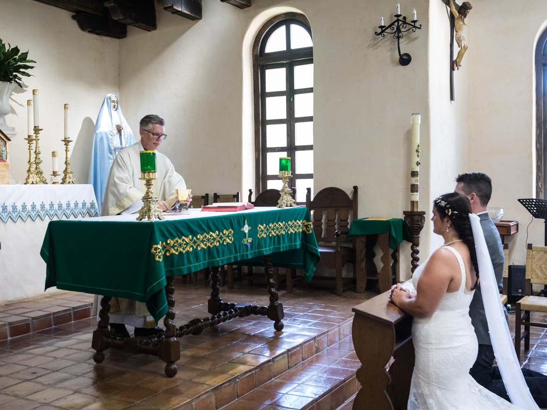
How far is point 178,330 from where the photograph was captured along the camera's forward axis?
165 inches

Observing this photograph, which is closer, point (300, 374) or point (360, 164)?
point (300, 374)

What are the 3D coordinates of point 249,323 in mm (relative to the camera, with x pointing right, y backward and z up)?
(-215, -5162, -1081)

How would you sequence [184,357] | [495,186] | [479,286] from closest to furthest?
[479,286] → [184,357] → [495,186]

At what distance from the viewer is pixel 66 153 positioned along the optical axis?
21.4 ft

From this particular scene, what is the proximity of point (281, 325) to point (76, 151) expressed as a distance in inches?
182

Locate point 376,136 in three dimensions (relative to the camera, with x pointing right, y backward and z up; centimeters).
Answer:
(122, -680, 82)

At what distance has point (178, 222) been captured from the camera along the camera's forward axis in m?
3.67

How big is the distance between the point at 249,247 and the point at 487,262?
198 cm

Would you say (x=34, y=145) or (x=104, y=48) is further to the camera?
(x=104, y=48)

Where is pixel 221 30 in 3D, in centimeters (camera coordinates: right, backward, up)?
(-71, -784, 238)

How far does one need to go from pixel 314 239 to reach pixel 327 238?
1.69 metres

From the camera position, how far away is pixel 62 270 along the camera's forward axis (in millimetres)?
3838

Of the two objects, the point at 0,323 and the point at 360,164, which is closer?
the point at 0,323

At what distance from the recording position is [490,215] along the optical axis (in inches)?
201

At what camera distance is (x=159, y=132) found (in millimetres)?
4636

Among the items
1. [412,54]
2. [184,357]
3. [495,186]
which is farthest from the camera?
[495,186]

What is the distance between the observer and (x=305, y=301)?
6.16m

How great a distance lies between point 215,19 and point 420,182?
3615 millimetres

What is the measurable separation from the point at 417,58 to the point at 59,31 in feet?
15.6

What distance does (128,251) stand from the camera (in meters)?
3.56

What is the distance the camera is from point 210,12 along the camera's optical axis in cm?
791

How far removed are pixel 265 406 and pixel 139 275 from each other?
112cm
